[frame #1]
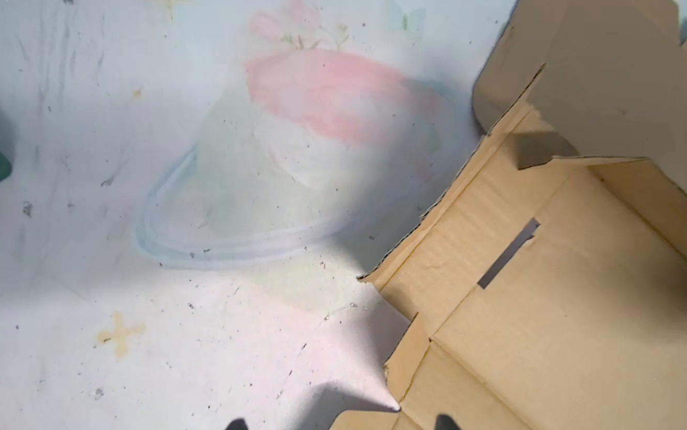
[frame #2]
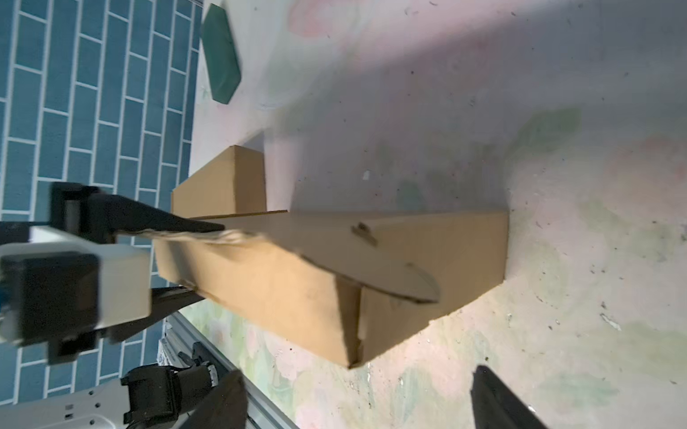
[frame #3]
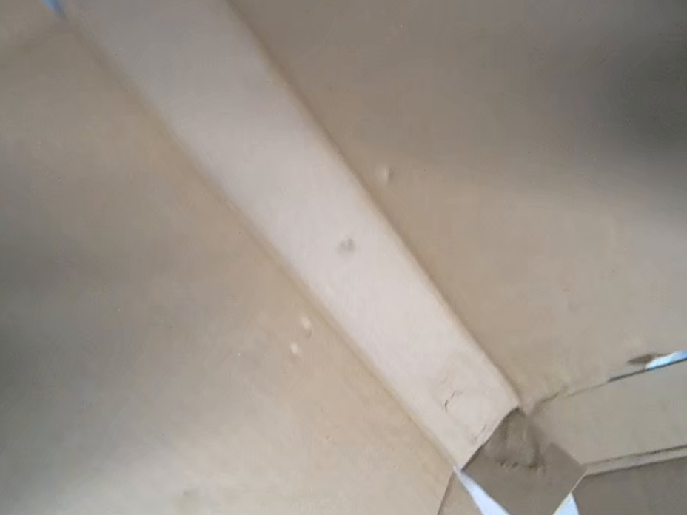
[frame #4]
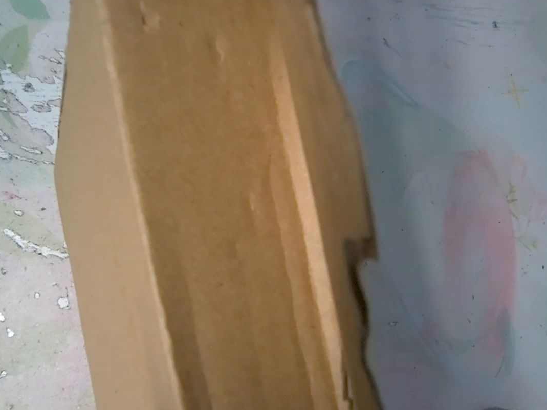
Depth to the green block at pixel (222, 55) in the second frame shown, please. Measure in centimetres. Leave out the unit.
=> 56.4
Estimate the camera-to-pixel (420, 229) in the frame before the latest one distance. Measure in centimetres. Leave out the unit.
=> 24.0
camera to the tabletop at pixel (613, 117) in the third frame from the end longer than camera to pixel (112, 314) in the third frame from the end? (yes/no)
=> Yes.
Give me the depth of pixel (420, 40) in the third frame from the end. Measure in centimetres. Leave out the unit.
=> 29.0
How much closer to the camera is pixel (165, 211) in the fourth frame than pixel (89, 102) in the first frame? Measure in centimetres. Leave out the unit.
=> 14.6
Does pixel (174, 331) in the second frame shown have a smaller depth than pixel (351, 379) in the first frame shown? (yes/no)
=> No.
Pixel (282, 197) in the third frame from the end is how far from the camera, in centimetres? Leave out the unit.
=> 44.8
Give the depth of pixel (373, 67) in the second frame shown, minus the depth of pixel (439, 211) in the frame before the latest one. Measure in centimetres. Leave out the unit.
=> 10.3
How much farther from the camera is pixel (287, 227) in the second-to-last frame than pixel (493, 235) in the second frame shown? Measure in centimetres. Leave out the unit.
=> 3.1
